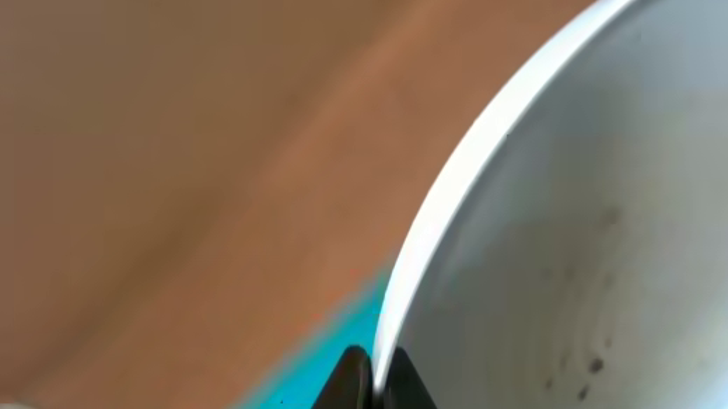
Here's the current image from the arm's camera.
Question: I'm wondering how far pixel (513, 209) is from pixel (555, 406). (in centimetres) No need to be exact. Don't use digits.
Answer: six centimetres

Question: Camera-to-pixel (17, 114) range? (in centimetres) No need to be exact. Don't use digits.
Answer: forty-three centimetres

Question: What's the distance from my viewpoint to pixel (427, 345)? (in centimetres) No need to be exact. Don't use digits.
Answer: ten centimetres

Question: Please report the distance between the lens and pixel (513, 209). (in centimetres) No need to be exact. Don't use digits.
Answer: nine centimetres

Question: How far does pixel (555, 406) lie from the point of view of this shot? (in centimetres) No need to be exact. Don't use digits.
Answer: twelve centimetres

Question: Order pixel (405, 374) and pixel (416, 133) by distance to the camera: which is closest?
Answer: pixel (405, 374)

